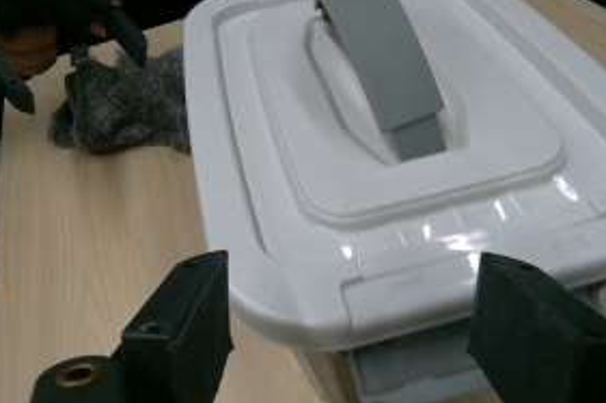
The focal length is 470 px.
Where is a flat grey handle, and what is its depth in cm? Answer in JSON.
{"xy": [389, 65], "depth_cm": 17.5}
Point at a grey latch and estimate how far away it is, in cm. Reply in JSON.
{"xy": [410, 369], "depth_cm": 15.2}
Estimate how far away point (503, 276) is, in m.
0.088
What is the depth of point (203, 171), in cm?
18.0
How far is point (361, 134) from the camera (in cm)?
18.6
